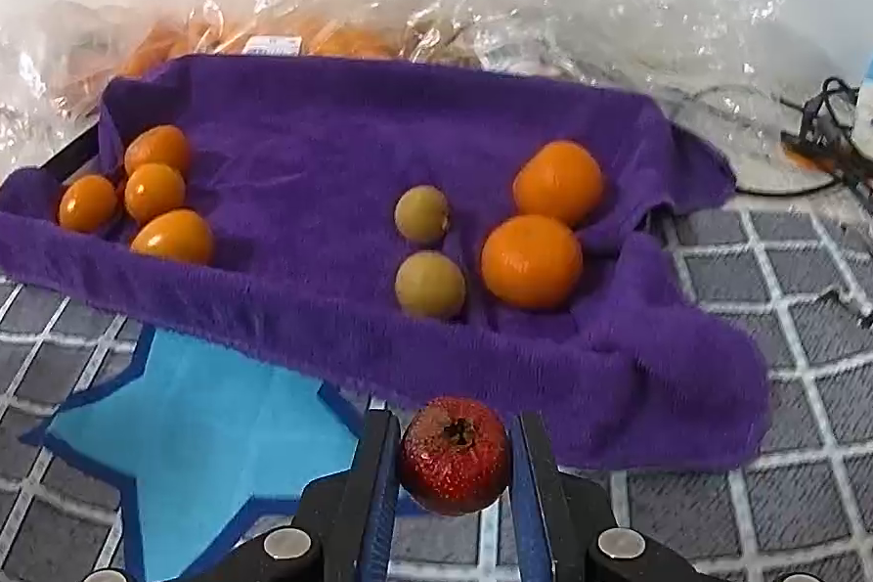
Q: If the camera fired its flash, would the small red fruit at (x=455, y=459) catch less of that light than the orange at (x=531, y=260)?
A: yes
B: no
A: B: no
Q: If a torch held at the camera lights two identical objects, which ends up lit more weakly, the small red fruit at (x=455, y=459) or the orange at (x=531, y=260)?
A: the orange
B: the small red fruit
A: A: the orange
